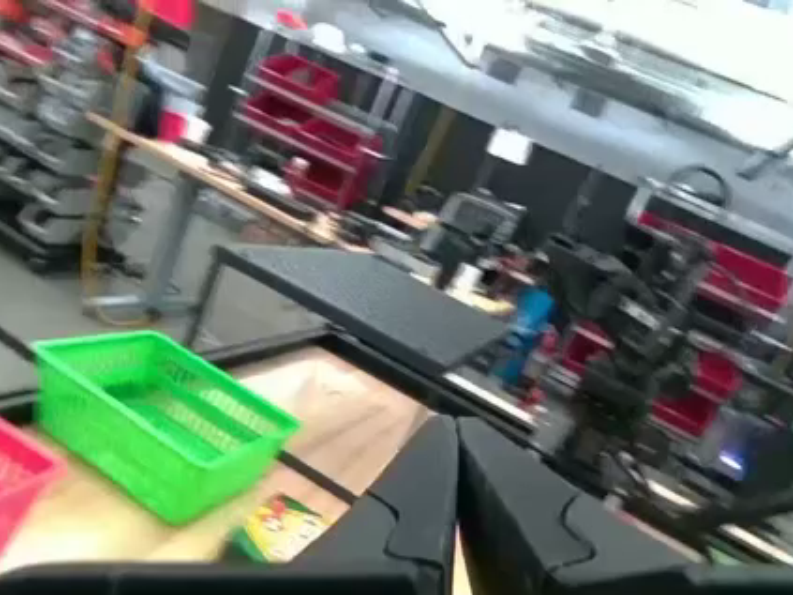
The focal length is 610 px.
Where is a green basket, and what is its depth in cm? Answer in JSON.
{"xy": [149, 449], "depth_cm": 35.6}
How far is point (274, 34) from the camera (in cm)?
425.5
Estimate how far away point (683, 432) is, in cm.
396.2
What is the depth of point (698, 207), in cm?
416.4
